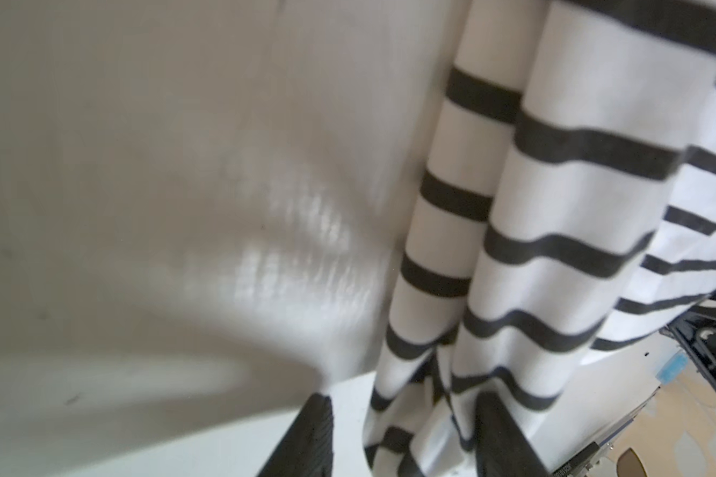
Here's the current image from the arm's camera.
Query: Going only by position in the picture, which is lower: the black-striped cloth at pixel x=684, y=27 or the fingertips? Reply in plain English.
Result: In the picture, the fingertips appear lower than the black-striped cloth at pixel x=684, y=27.
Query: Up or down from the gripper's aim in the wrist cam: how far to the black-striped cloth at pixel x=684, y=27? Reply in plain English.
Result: Moving 3.4 in up aligns it.
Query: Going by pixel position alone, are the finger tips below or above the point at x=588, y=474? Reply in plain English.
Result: In the camera image, the finger tips are above the point at x=588, y=474.
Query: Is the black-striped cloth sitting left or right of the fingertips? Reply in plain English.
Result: Looks like right.
